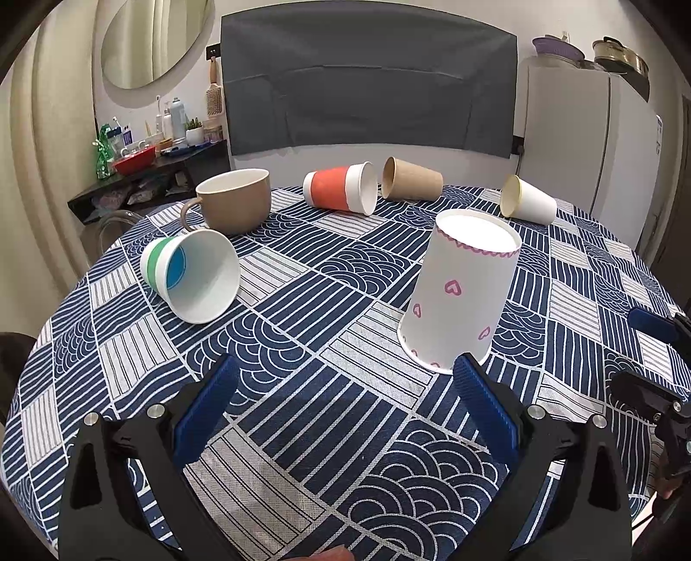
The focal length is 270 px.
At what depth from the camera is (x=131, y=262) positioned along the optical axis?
0.929ft

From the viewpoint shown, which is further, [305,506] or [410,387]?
[410,387]

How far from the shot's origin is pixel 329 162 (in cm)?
93.7

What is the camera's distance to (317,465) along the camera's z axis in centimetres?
11.9

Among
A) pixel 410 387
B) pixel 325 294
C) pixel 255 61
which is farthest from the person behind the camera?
pixel 255 61

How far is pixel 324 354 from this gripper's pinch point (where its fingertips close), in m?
0.055

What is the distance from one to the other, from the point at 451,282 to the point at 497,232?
0.042 m

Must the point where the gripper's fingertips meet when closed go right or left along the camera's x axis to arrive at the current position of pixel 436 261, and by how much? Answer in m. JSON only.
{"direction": "right", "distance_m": 0.051}

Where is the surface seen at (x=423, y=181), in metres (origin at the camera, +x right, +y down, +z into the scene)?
(0.121, -0.156, 0.382)

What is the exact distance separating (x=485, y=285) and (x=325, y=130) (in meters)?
0.930

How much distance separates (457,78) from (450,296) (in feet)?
3.448

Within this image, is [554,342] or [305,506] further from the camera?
[554,342]

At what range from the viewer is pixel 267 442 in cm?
12.8

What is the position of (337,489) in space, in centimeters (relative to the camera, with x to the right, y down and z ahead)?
(-0.4, 10.8, 10.8)

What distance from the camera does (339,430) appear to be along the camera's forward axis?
136 mm

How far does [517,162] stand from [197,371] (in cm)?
133.4

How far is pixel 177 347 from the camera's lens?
0.180 m

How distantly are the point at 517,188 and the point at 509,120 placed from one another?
2.737 ft

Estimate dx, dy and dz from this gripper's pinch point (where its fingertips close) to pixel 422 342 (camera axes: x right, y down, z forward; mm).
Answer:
(51, 5, 36)

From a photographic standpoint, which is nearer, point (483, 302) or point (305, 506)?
point (305, 506)

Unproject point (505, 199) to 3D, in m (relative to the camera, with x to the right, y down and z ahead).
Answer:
(0.285, -0.147, 0.395)

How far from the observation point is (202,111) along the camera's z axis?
0.760m

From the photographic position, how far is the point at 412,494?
103 millimetres

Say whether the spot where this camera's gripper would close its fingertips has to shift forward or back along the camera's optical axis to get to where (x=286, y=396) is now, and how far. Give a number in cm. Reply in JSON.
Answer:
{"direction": "forward", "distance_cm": 2.3}

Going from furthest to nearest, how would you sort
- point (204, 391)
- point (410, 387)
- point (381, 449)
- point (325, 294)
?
point (325, 294)
point (410, 387)
point (381, 449)
point (204, 391)

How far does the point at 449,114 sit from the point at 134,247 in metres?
1.071

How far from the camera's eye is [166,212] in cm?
42.0
